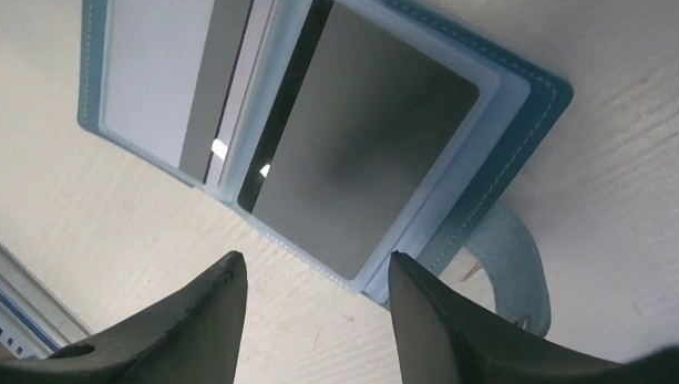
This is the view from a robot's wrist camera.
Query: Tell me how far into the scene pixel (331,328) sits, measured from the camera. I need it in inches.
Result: About 8.4in.
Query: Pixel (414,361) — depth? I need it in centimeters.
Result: Looks like 10.9cm.
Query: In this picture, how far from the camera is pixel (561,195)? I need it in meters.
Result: Close to 0.148m.
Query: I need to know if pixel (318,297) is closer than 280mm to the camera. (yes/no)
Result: yes
